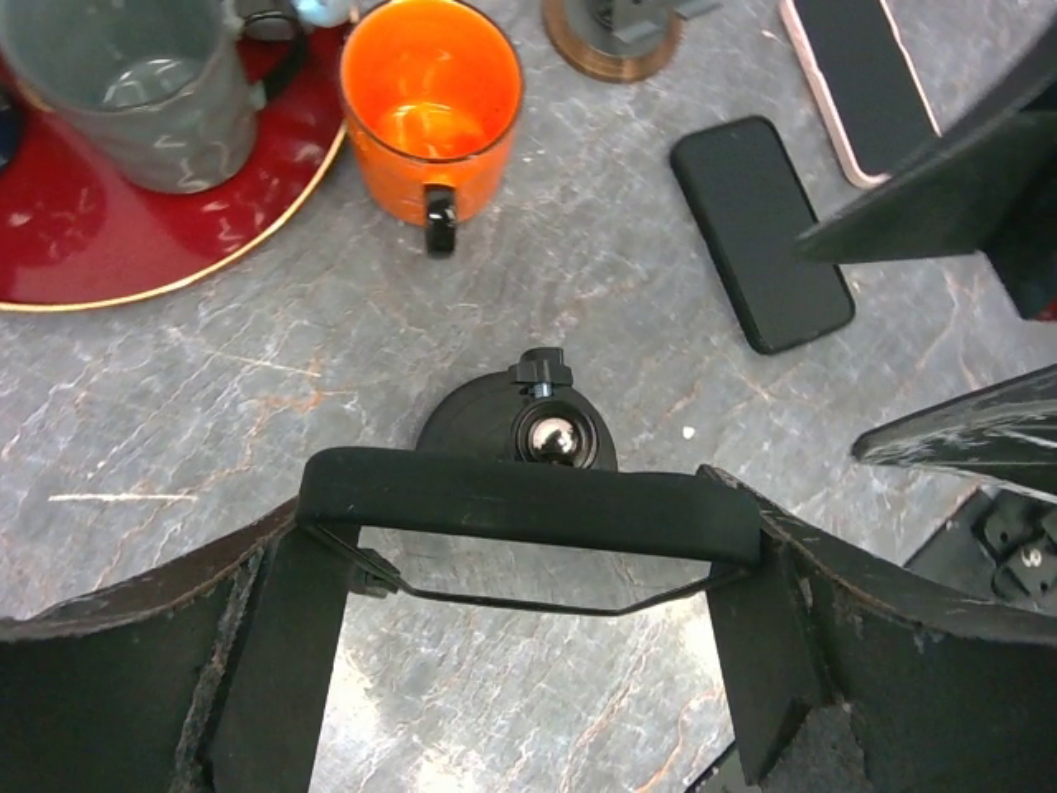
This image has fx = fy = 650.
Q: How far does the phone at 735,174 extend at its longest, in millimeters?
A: about 148 mm
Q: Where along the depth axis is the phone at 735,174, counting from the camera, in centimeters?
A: about 40.9 cm
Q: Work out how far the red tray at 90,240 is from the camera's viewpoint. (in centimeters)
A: about 34.0 cm
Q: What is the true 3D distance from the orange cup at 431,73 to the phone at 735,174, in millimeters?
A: about 195 mm
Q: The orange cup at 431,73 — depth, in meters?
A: about 0.356 m
